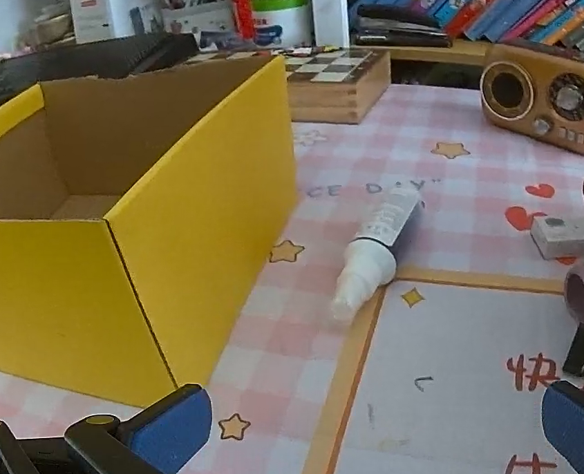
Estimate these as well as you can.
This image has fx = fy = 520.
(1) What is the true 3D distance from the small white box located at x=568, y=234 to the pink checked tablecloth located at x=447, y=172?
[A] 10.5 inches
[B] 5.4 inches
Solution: [B]
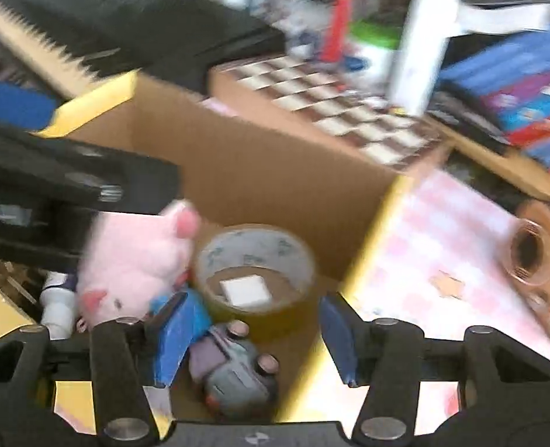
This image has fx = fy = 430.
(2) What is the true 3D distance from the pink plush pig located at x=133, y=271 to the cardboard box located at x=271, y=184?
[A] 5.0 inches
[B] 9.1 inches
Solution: [A]
